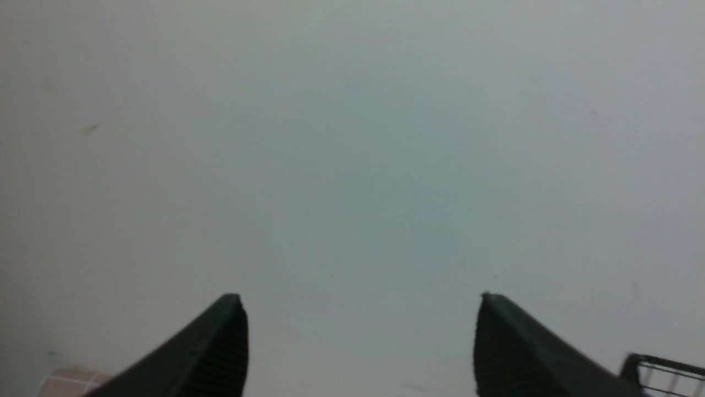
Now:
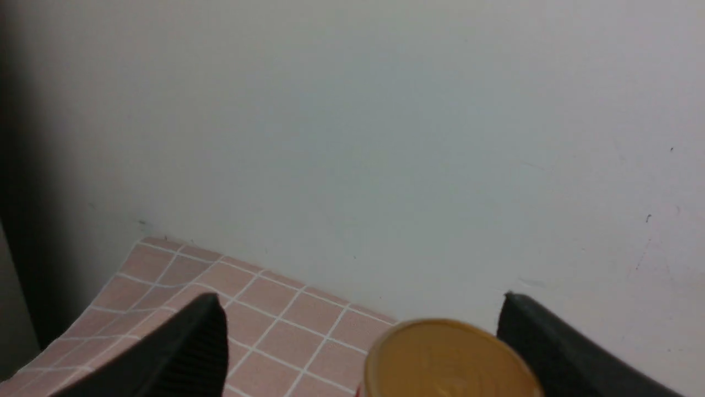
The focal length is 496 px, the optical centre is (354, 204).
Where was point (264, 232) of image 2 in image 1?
hidden
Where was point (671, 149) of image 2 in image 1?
[477, 269]
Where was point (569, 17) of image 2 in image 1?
[394, 183]
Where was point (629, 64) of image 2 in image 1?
[439, 213]
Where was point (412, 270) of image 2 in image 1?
[300, 378]
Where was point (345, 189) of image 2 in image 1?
hidden
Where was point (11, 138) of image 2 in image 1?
out of view
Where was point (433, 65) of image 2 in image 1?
[303, 215]
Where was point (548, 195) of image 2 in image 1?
[399, 307]
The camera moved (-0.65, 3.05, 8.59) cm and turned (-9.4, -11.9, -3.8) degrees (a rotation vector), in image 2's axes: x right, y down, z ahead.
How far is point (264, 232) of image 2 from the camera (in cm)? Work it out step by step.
Same point in image 1: hidden, so can't triangulate
Estimated depth: about 45.2 cm
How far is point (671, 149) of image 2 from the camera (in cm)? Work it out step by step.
Same point in image 1: (477, 269)
Lens distortion: small
Corrected for the turn = (477, 269) rotated by (9.4, 11.9, 3.8) degrees = (590, 201)
Disparity in x = 590 - 671 = -81 px
Pixels from centre = 590 - 354 = 236 px
Depth = (focal length * move right - pixels from centre * move ahead) / disparity = (496 * (-0.65) - 236 * 8.59) / (-81) = (-322.4 - 2027.24) / (-81) = -2349.64 / (-81) = 29.0 cm
